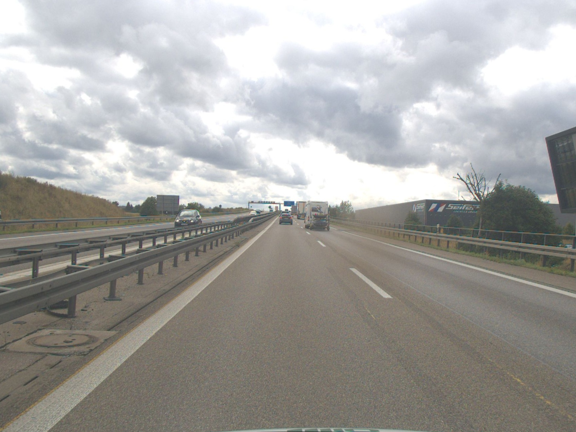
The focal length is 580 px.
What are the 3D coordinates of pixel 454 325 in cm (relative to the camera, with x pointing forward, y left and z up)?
(809, -233, -147)

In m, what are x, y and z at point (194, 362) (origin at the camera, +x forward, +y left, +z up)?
(6.00, 0.95, -1.43)

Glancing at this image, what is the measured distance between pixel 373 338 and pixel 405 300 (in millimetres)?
3410

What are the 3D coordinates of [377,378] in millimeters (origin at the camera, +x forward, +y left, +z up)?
(5425, -839, -1451)

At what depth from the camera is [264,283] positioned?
41.8ft

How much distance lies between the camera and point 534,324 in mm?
8279

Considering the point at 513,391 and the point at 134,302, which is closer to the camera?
the point at 513,391

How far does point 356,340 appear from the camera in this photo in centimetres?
708

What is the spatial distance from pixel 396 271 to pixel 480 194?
69.9 feet

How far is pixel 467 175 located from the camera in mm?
35604

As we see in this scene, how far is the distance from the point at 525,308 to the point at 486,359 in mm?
4011

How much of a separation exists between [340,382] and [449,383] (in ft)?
3.29

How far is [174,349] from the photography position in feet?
21.5

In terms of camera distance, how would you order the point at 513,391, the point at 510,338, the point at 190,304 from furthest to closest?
the point at 190,304
the point at 510,338
the point at 513,391

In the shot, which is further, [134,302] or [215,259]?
[215,259]

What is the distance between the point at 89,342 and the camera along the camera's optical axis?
22.5ft

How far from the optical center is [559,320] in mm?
8669

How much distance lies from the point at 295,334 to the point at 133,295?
4.52 m

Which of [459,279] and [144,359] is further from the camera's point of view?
[459,279]

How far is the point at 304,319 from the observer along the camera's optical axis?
8.44 metres

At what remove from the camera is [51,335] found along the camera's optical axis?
7.14 meters

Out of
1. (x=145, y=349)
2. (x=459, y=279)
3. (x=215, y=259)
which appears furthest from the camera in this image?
(x=215, y=259)

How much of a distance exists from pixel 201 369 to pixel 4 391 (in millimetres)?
1725
